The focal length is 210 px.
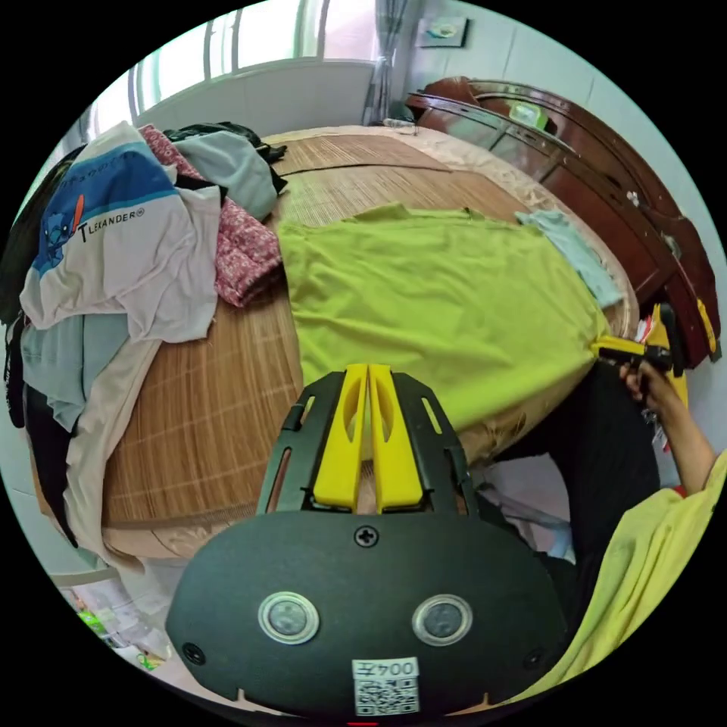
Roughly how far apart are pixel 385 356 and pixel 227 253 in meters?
0.338

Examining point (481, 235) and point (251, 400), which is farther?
point (481, 235)

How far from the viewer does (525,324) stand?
34.5 cm

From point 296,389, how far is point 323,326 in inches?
3.94

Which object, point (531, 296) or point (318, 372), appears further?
point (531, 296)

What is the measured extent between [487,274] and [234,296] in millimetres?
492

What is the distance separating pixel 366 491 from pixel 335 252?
397mm

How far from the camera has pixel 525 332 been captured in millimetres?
337

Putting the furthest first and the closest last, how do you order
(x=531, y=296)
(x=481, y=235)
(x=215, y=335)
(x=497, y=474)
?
(x=497, y=474), (x=481, y=235), (x=531, y=296), (x=215, y=335)

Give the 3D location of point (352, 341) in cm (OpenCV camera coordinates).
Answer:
(-2.1, -4.2, 30.1)

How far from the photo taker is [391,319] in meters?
0.321

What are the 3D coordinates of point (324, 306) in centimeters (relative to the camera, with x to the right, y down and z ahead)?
(-6.6, -10.1, 31.9)

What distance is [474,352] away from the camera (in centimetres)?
31.3

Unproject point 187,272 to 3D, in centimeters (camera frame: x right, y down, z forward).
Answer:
(-33.2, -18.2, 28.4)

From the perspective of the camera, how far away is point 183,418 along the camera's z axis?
0.244m

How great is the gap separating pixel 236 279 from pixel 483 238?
573 mm

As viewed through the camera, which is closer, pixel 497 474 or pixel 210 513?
pixel 210 513

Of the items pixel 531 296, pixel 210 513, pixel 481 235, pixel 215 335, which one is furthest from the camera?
pixel 481 235

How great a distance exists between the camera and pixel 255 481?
22.2 cm

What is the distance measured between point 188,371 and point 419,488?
14.60 inches

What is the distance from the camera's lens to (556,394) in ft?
1.038

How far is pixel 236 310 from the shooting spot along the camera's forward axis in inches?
12.58

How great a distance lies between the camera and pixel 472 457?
0.894ft
